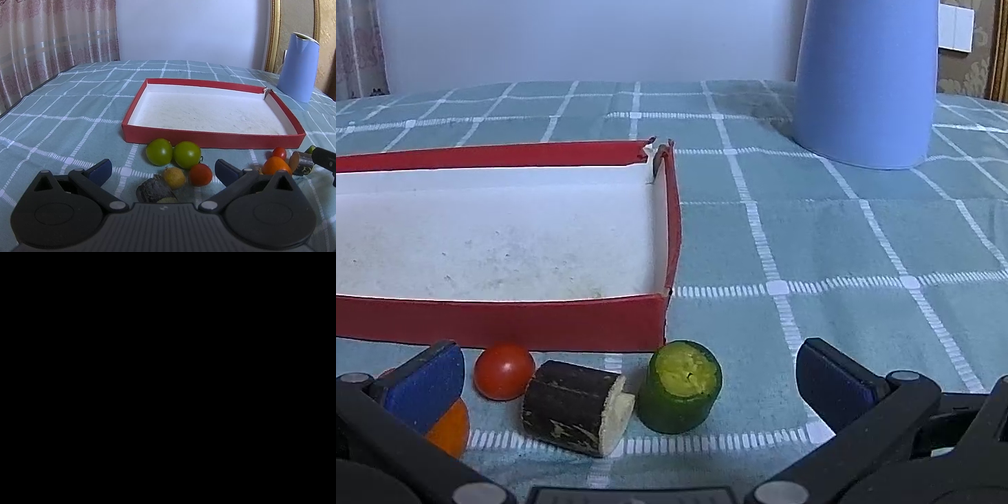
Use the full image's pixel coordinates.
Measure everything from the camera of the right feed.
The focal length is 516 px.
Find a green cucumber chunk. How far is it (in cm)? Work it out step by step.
Position in the image: (683, 387)
Endpoints: (645, 376), (714, 401)
Size in the image = √((714 - 645)² + (401 - 376)²) = 73 px
True size ≈ 2.9 cm
Distance = focal length × true size / size in the image = 516 × 2.9 / 73 = 20.5 cm
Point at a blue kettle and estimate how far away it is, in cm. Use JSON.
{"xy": [868, 44], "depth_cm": 39.6}
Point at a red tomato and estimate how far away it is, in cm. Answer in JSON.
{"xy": [503, 370], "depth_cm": 21.0}
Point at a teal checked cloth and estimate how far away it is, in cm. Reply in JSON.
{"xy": [912, 244], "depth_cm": 31.7}
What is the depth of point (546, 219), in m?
0.356
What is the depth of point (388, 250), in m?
0.324
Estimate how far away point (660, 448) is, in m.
0.194
